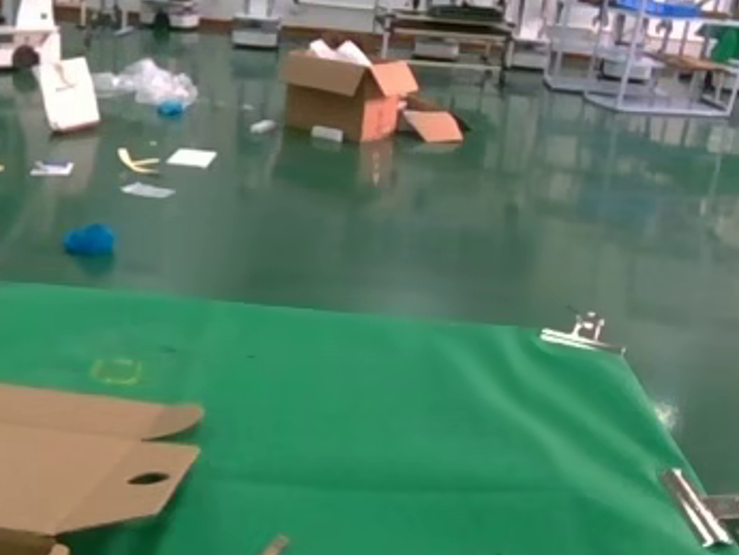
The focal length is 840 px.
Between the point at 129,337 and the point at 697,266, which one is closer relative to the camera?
the point at 129,337

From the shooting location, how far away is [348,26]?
21.315 ft

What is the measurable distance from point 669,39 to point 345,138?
3.180 m

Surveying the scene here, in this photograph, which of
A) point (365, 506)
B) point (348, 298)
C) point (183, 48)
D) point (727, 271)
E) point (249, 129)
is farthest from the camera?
point (183, 48)

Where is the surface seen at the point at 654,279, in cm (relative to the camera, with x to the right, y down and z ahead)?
(105.9, 0.5, 320.6)

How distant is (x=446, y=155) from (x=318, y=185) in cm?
94.9

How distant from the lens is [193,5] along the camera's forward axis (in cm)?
640.0

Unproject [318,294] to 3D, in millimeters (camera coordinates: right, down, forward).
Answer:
(-168, 53, 2697)

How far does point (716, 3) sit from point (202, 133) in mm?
3807

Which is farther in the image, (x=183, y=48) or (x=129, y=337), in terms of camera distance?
(x=183, y=48)

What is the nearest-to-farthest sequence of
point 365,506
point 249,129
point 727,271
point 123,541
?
point 123,541, point 365,506, point 727,271, point 249,129

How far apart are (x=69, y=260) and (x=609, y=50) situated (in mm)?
4694

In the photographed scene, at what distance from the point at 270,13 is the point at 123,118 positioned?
2442mm

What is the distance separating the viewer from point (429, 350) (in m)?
0.750

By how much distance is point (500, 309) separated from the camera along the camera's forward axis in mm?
2795

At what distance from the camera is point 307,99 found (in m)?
4.408

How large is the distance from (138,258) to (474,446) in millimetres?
2322

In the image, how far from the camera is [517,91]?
593.0 centimetres

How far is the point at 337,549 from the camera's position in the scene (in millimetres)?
504

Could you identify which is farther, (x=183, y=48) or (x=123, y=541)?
(x=183, y=48)

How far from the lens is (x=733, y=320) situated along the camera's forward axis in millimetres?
2853

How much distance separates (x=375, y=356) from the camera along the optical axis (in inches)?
28.64

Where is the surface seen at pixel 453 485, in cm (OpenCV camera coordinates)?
(5.5, 13.8, 57.3)
